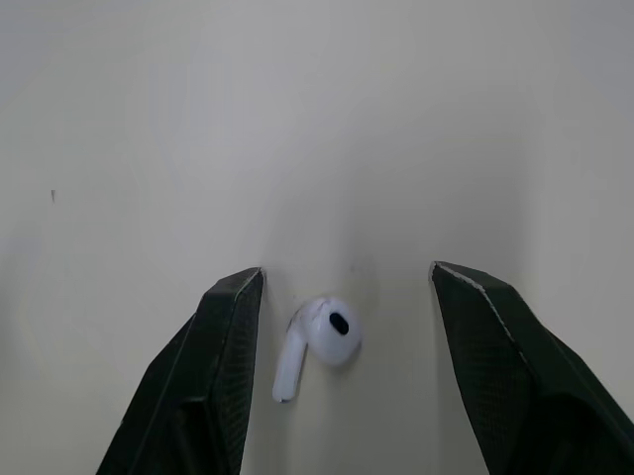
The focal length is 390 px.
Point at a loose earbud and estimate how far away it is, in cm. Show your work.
Position in the image: (320, 341)
Endpoints: (277, 366), (353, 313)
Span in pixels = sqrt((353 - 277)^2 + (366 - 313)^2) = 93 px
Actual span ≈ 2.4 cm
Distance = focal length * actual span / span in pixels = 390 * 2.4 / 93 = 10.1 cm
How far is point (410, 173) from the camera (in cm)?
10.3
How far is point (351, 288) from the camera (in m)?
0.102
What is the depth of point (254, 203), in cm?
10.5
